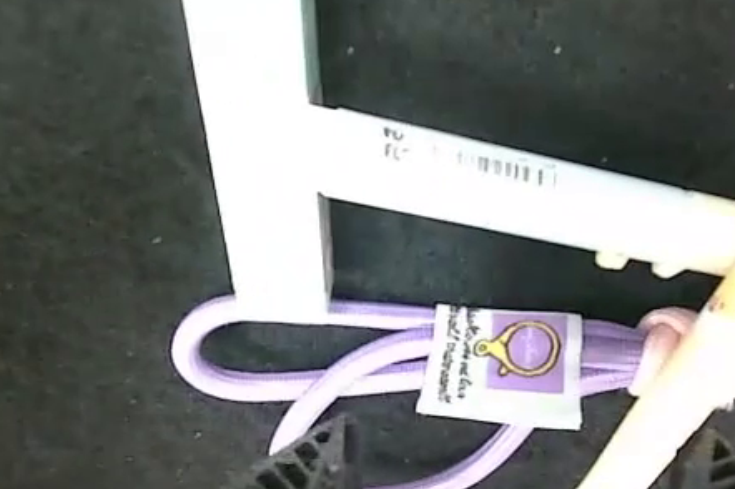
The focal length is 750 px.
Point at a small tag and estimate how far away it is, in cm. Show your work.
Location: (503, 366)
Edges: (427, 361), (580, 372)
Apparent span = √((580 - 427)² + (372 - 361)²) = 153 px
Physical span ≈ 3.0 cm
Depth = focal length × physical span / apparent span = 750 × 3.0 / 153 = 14.7 cm
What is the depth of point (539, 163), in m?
0.12
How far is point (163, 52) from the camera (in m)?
0.13
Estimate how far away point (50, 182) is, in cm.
14.3
